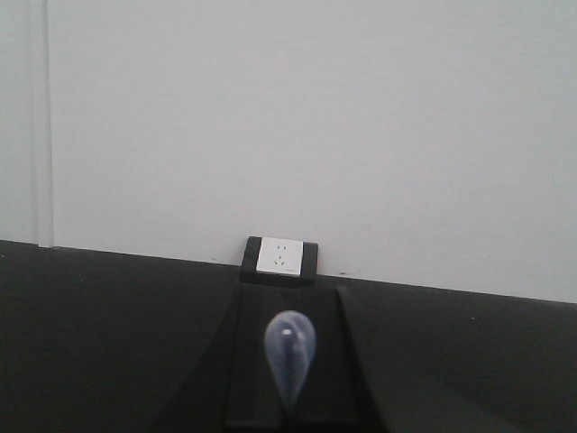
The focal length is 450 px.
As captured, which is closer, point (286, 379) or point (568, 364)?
point (286, 379)

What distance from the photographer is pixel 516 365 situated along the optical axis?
2.116 ft

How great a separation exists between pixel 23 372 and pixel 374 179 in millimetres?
646

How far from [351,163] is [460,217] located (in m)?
0.241

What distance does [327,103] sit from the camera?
33.66 inches

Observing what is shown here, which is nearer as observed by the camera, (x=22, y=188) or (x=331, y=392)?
(x=331, y=392)

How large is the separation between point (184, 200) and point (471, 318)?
0.590 m

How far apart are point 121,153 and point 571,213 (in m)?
0.893

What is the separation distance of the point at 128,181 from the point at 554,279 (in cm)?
88.1

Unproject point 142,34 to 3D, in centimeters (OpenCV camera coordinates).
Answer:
(-27.6, -32.1, 85.6)

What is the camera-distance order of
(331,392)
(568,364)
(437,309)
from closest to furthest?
(331,392)
(568,364)
(437,309)

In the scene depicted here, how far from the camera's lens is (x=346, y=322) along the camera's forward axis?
102 millimetres

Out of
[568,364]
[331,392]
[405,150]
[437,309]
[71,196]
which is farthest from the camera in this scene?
[71,196]

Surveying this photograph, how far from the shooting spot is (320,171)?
884 millimetres

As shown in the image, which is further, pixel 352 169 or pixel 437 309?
pixel 352 169

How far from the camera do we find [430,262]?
90.7cm

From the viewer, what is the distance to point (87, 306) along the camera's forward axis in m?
0.708

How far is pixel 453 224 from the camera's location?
2.907 ft

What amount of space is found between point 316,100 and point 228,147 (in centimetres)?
19.7

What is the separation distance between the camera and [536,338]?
2.410 feet

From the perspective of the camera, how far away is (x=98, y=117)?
89.6cm

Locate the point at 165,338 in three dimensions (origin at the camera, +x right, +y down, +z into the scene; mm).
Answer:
(-173, 193, 634)

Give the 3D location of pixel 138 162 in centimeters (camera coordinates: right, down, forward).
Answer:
(-30.3, -8.1, 90.8)
